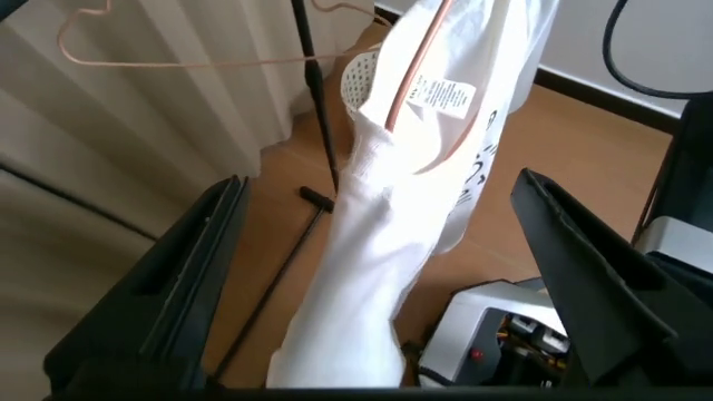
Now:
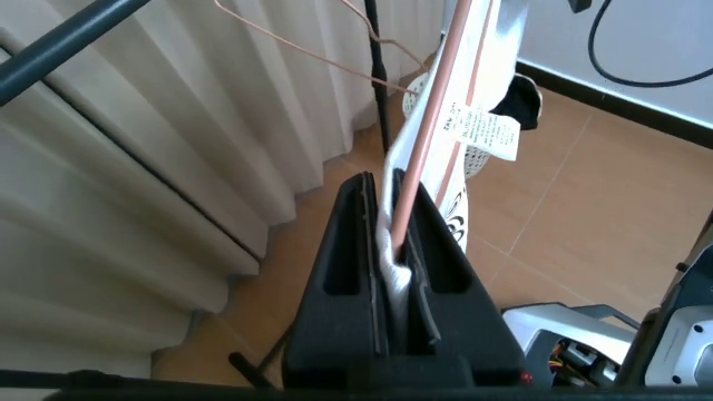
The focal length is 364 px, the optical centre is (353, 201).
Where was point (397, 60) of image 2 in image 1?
[333, 36]
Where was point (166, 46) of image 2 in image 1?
[48, 45]
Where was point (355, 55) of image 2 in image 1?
[284, 37]
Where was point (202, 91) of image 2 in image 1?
[106, 95]
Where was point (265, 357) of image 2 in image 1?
[219, 363]
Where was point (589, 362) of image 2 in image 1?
[531, 330]
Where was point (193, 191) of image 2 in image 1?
[112, 207]
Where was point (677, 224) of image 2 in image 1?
[599, 190]
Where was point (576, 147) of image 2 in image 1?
[510, 121]
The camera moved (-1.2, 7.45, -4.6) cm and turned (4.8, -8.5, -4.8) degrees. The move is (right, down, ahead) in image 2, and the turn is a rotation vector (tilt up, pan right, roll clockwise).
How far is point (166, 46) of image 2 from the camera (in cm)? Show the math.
In image 1: (48, 45)
Lens distortion: small
With the camera's turn undone = (48, 45) rotated by (-4.8, 8.5, 4.8) degrees = (148, 74)
Shift in y = 74 - 46 = 28 px
Pixels from centre = 74 - 201 = -127 px
Depth = (focal length * move down - pixels from centre * move ahead) / shift = (364 * 7.45 - (-127) * (-4.6)) / 28 = (2711.8 - 584.2) / 28 = 2127.6 / 28 = 76.0 cm
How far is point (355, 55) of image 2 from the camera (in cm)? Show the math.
In image 1: (284, 37)
Lens distortion: small
With the camera's turn undone = (284, 37) rotated by (-4.8, 8.5, 4.8) degrees = (352, 72)
Shift in y = 72 - 55 = 17 px
Pixels from centre = 72 - 201 = -129 px
Depth = (focal length * move down - pixels from centre * move ahead) / shift = (364 * 7.45 - (-129) * (-4.6)) / 17 = (2711.8 - 593.4) / 17 = 2118.4 / 17 = 124.6 cm
